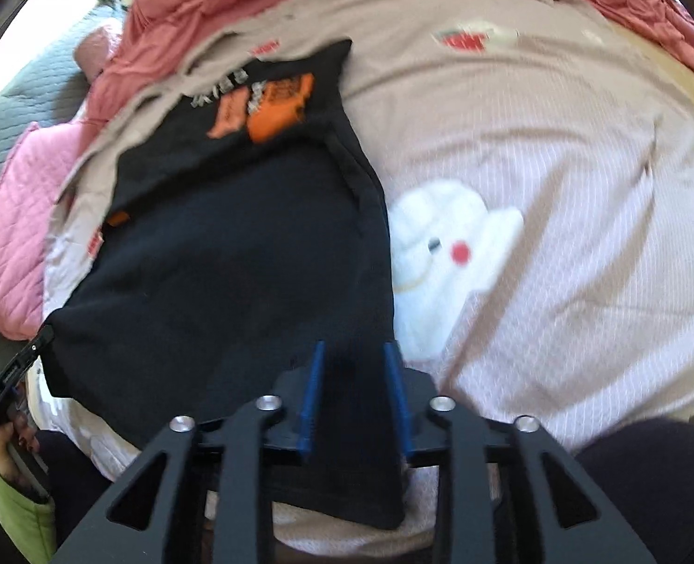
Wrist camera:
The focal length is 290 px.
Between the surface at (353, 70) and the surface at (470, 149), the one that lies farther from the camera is the surface at (353, 70).
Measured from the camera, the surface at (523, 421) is 2.5 inches away.
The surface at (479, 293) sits 5.2 inches from the camera.
